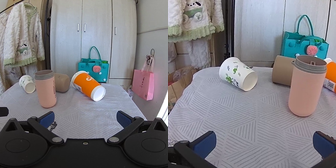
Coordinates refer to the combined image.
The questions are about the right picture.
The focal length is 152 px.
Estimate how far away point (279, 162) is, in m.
0.205
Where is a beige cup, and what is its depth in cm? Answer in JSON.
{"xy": [282, 70], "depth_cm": 37.6}
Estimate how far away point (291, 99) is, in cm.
29.8
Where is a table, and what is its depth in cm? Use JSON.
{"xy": [253, 118], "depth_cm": 28.9}
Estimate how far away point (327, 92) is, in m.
0.392
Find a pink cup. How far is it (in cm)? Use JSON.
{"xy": [306, 85], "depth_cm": 25.9}
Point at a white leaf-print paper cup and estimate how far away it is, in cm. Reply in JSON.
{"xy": [238, 73], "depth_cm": 34.9}
